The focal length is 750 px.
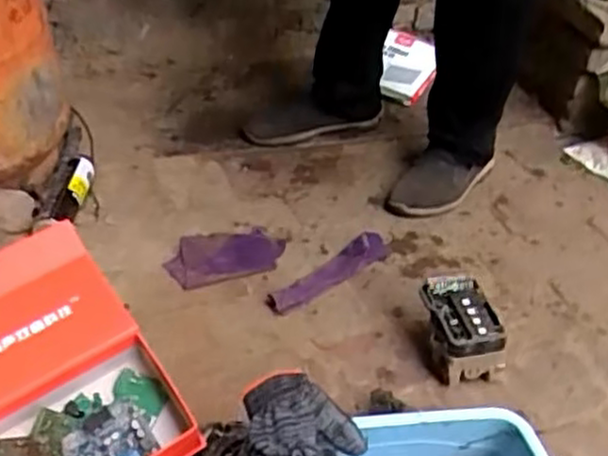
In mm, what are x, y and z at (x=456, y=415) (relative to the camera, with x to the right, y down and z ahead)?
(156, 192, 772)

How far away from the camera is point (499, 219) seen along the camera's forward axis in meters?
1.257

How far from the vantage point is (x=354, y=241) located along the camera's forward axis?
46.54 inches

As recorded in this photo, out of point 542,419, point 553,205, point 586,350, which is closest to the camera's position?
point 542,419

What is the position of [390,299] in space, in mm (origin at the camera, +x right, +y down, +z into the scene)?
(129, 106, 1124)

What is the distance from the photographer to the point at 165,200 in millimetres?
1285

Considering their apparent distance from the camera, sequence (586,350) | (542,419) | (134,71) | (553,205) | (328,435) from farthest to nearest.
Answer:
(134,71) > (553,205) > (586,350) > (542,419) > (328,435)

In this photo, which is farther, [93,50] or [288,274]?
[93,50]

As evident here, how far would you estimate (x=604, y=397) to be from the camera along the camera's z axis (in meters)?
0.995

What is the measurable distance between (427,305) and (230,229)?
36.4 centimetres

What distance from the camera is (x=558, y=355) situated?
1044mm

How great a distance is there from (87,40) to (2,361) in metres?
0.925

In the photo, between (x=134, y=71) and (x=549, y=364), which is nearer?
(x=549, y=364)

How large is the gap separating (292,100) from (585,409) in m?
0.778

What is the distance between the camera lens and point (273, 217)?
1255mm

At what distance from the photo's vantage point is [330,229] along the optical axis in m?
1.235

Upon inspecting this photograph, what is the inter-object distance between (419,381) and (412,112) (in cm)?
67.2

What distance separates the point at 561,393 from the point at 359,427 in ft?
1.194

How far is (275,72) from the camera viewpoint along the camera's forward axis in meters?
1.627

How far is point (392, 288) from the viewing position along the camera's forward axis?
3.732 feet

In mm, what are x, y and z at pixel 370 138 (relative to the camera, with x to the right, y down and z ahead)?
(128, -172, 1446)

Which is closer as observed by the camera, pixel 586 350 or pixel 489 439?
pixel 489 439

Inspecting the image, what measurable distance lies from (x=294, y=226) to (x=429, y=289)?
0.304m
